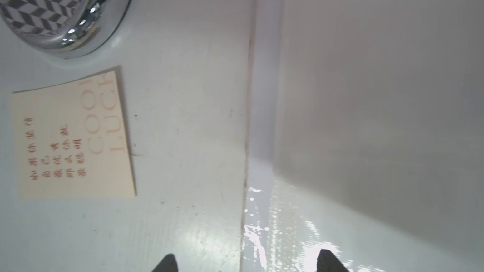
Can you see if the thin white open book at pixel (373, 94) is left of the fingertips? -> Nope.
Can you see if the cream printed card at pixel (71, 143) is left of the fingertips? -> Yep.
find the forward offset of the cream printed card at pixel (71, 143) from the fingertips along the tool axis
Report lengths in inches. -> 4.9
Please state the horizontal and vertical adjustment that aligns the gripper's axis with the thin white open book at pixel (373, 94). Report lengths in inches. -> right by 3.3, up by 2.1
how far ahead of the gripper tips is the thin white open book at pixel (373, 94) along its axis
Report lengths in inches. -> 2.6
